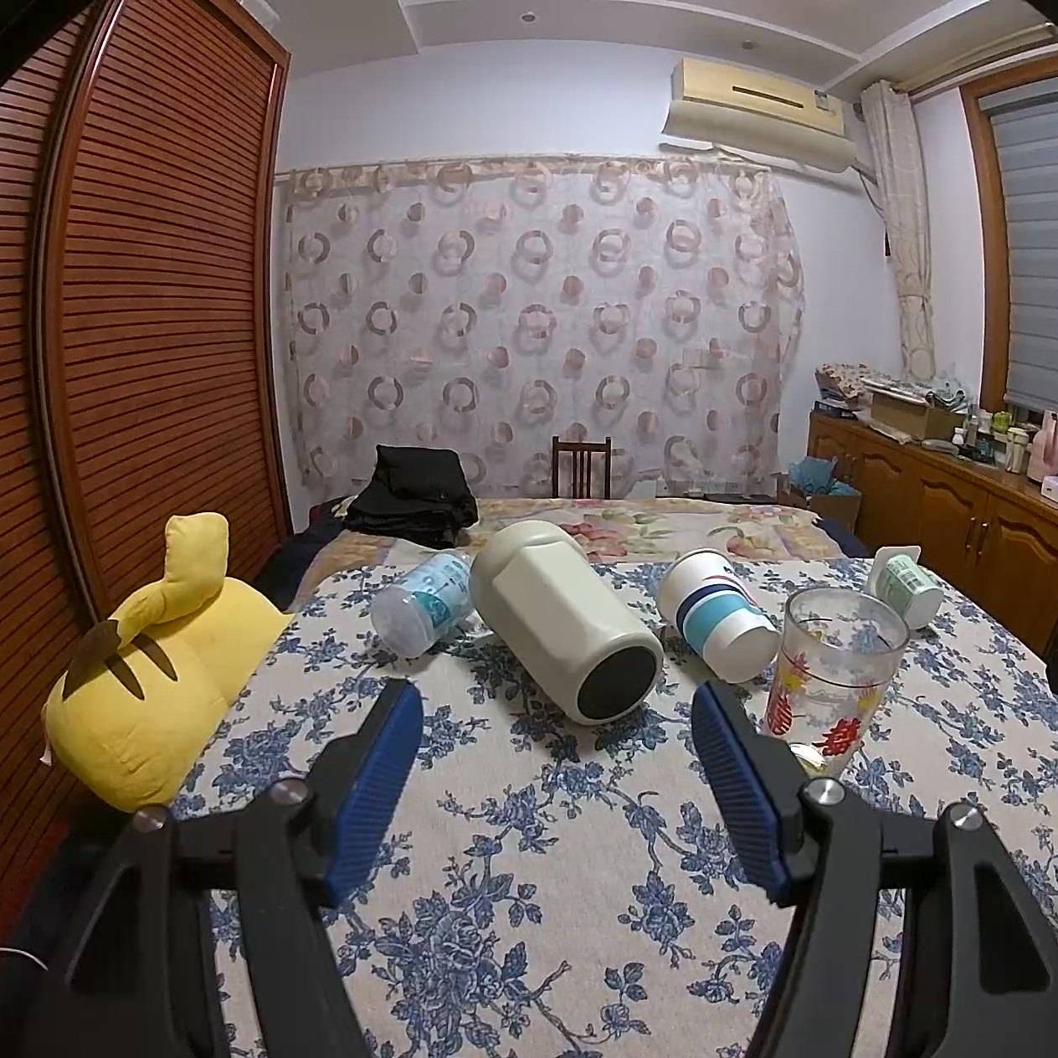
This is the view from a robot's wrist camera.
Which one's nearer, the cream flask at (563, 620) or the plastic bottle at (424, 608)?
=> the cream flask
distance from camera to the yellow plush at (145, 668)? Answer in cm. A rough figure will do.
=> 44 centimeters
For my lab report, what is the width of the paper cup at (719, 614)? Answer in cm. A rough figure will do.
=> 6 centimeters
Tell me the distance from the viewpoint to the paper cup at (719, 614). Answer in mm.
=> 325 millimeters
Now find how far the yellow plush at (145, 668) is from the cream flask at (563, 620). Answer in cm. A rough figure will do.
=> 51 centimeters
